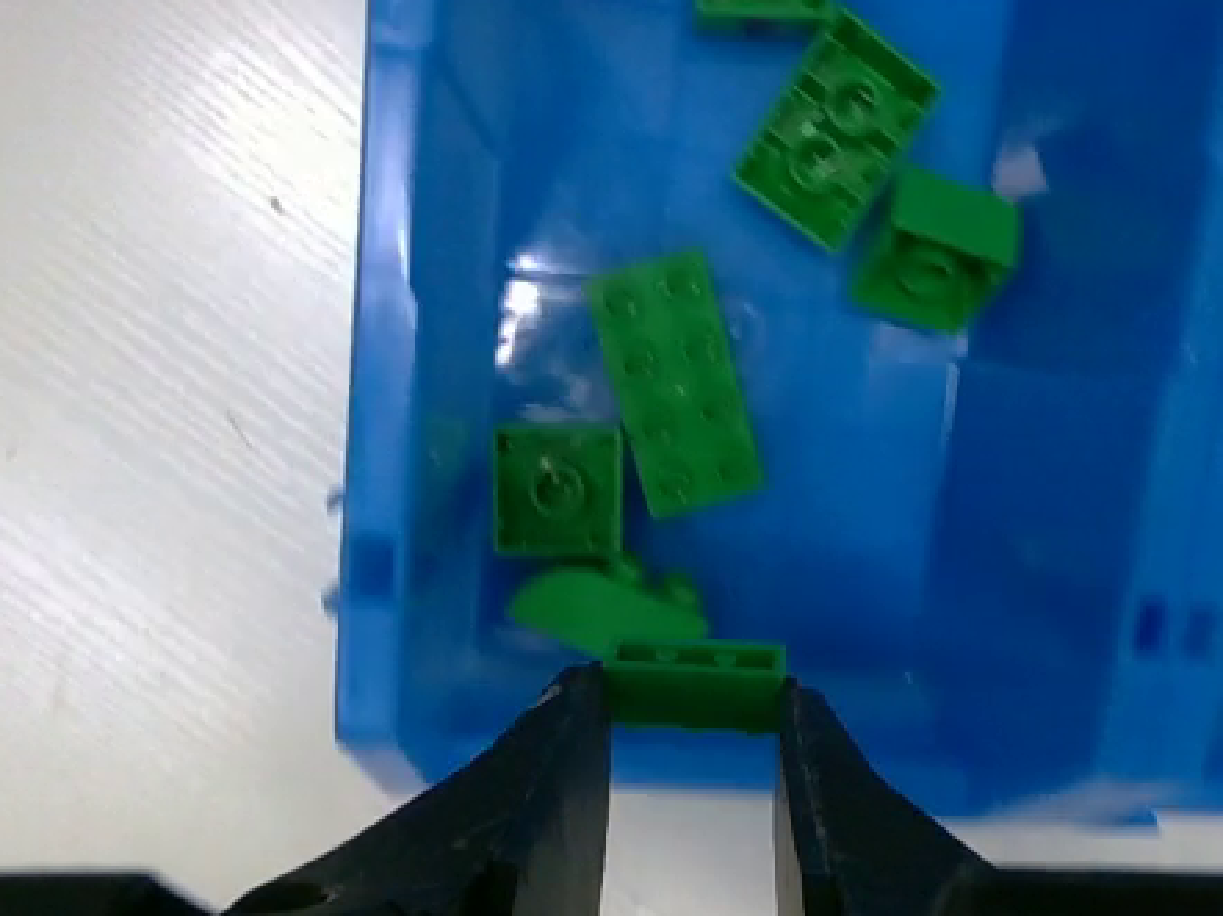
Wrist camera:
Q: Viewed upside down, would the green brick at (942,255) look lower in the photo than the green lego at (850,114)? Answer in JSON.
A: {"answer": "no"}
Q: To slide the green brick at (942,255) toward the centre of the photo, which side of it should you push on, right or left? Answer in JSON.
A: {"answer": "right"}
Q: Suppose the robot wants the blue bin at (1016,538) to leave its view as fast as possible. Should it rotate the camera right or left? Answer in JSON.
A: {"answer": "left"}
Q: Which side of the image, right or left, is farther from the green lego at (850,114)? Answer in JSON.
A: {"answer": "left"}
